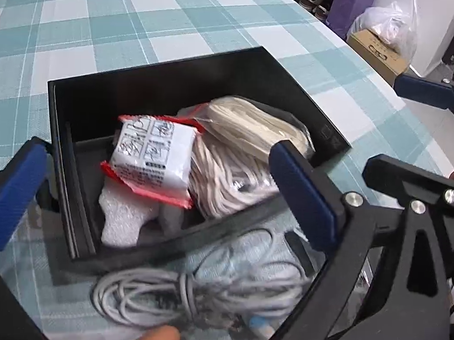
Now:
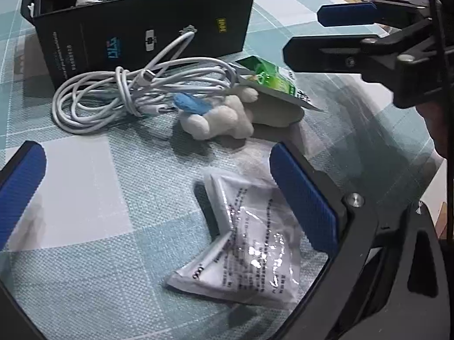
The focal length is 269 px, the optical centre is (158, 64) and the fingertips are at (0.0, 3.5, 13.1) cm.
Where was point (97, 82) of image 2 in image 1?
[150, 285]
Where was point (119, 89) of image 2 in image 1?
[182, 301]
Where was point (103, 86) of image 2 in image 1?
[158, 286]
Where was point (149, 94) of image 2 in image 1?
[220, 314]
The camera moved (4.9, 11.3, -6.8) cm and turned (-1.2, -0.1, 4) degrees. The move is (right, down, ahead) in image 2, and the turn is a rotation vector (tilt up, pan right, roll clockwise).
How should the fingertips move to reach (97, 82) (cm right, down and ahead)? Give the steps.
Match in image 1: (150, 285)
Lens distortion: too large to triangulate
Depth ~ 18.7 cm
Right of the camera ~ -4.4 cm
Down from the camera ~ 1.2 cm
From the fingertips = (right, down, depth) - fingertips = (-4.4, 1.2, 18.7) - (0.0, 3.5, 13.1) = (-4.4, -2.3, 5.6) cm
Is that point where the fingertips would close? no
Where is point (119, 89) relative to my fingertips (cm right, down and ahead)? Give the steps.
Match in image 1: (182, 301)
Lens distortion: too large to triangulate
Depth ~ 16.9 cm
Right of the camera = (x - centre x) * depth / focal length = (119 - 158) * 16.9 / 269 = -2.5 cm
Down from the camera = (y - centre y) * depth / focal length = (89 - 64) * 16.9 / 269 = 1.6 cm
From the fingertips = (right, down, depth) - fingertips = (-2.5, 1.6, 16.9) - (0.0, 3.5, 13.1) = (-2.5, -1.9, 3.8) cm
Is that point where the fingertips would close? no
